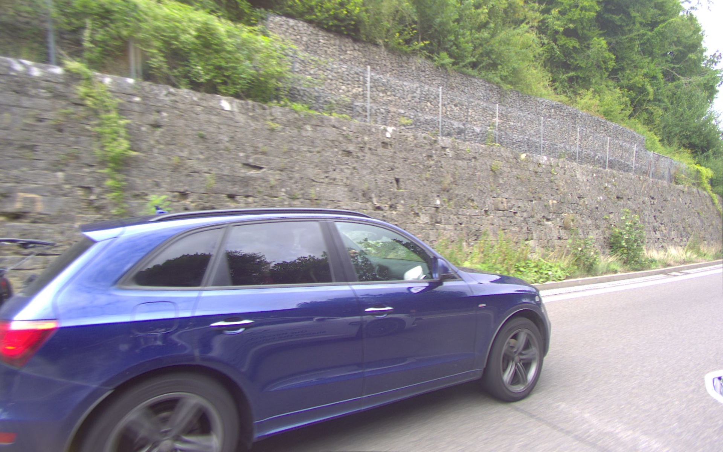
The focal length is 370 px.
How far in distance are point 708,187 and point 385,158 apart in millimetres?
28798

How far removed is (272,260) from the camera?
2398 millimetres

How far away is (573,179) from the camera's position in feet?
44.5

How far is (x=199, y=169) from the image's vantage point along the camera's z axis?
6606 millimetres

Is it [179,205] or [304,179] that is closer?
[179,205]

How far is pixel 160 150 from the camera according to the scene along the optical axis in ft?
20.9

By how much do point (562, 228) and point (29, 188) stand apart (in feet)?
44.2

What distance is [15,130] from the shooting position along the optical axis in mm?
5483

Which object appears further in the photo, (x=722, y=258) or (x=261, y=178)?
(x=722, y=258)

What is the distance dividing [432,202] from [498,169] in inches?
124

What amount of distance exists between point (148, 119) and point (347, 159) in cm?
390

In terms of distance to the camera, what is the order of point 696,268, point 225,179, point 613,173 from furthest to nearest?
1. point 613,173
2. point 696,268
3. point 225,179

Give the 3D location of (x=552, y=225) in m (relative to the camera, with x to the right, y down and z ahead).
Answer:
(6.17, -0.10, 12.15)

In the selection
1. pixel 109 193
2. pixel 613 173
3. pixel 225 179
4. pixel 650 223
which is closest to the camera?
pixel 109 193

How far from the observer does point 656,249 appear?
16021 mm

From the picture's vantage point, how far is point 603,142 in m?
16.2

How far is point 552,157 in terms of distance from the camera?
14.5m

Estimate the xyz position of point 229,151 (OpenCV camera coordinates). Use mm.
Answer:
(-2544, -1405, 7005)

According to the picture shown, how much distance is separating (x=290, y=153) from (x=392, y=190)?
2.58m

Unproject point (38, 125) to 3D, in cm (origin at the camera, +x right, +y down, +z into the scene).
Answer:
(-495, -150, 563)

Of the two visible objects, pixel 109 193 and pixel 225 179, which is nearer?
pixel 109 193

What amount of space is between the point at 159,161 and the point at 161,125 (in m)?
0.66

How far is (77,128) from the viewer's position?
588 centimetres
